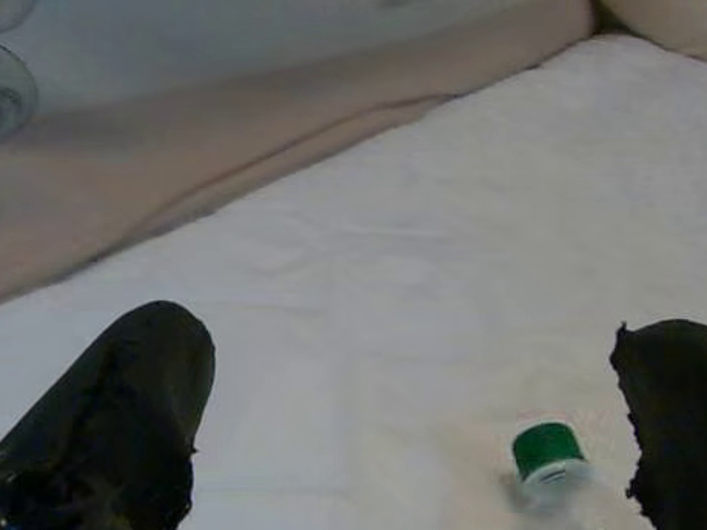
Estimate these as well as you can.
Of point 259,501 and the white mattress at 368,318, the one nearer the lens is point 259,501.
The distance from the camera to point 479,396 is 14.1 in.
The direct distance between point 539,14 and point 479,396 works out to 24.0 in.
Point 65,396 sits 2.7 in from the camera.
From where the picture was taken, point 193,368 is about 3.7 in away.
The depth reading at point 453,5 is 25.8 in.
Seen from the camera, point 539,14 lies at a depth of 31.3 in.
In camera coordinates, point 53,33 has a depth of 14.9 in.
